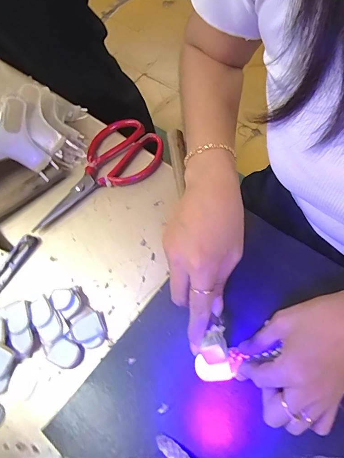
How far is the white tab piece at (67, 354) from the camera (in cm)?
36.1
